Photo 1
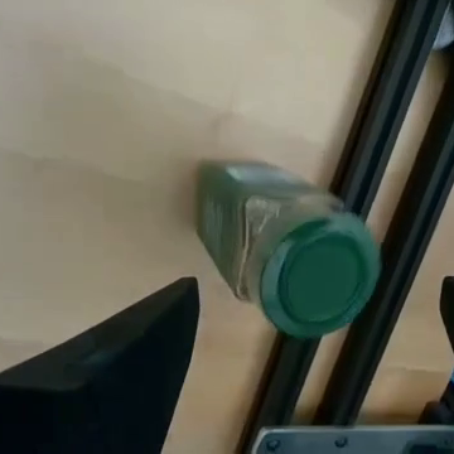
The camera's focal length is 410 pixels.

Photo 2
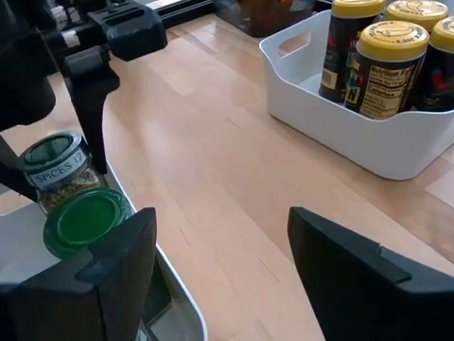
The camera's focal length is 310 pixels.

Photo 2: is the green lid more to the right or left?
left
